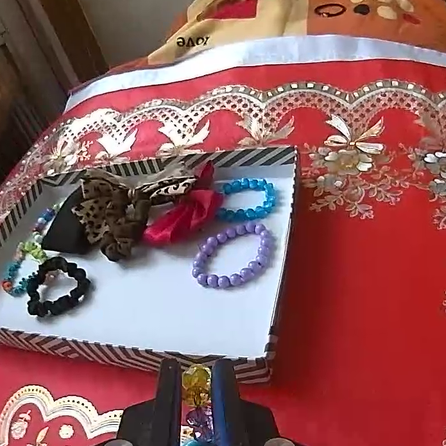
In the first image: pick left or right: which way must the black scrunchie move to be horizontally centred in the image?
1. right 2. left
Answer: 1.
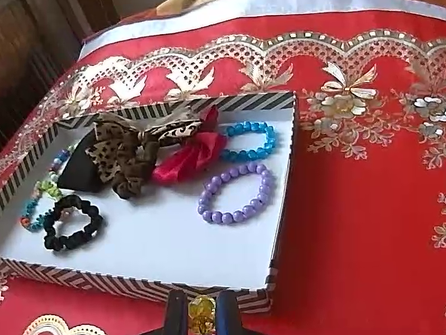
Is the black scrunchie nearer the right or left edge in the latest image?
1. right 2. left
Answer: 2.
